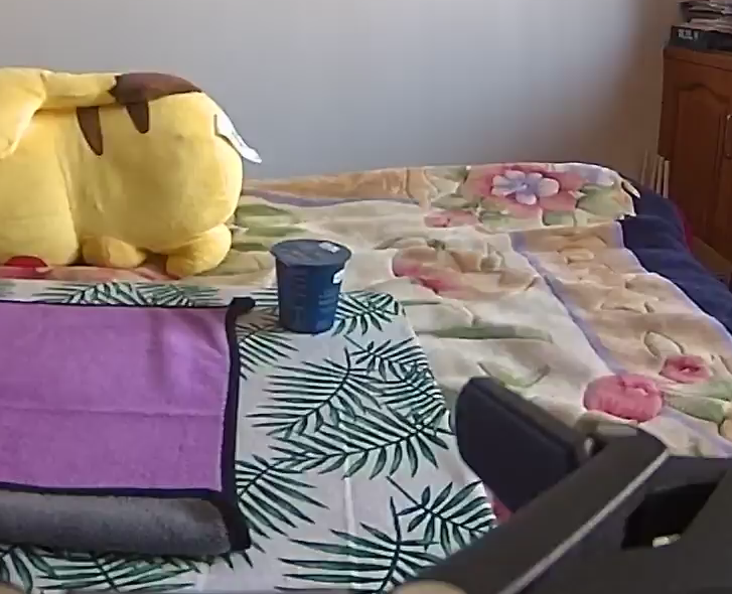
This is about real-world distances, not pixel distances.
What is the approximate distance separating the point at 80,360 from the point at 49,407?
0.07 meters

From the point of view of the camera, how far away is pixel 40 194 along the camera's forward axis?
0.74m

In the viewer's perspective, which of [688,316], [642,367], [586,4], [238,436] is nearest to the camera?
[238,436]

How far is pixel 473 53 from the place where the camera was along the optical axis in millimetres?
1772

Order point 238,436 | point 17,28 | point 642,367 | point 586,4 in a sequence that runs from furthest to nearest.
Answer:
point 586,4, point 17,28, point 642,367, point 238,436

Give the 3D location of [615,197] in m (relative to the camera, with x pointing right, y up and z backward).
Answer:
(0.372, 0.135, -1.054)

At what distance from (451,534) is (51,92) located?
0.64 m

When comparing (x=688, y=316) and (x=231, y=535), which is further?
(x=688, y=316)

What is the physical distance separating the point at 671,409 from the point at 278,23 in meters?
1.41

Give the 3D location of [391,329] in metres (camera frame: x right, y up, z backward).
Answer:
(0.022, -0.028, -0.649)

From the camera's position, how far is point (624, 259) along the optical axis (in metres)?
0.92

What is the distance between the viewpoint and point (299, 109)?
5.816 ft

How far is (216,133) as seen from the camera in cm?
78.9

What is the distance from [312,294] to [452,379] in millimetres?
135

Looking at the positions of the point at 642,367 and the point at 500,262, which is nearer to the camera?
the point at 642,367

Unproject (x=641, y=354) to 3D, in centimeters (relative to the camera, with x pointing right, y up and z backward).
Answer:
(26.1, -5.8, -66.9)

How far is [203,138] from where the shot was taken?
778mm

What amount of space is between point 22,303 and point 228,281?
23.4 cm

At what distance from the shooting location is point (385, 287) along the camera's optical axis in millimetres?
781

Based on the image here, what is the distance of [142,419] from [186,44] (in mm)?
1413

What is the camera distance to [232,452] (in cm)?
45.2

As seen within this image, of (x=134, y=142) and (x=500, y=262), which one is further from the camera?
(x=500, y=262)

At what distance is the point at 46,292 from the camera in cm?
66.0
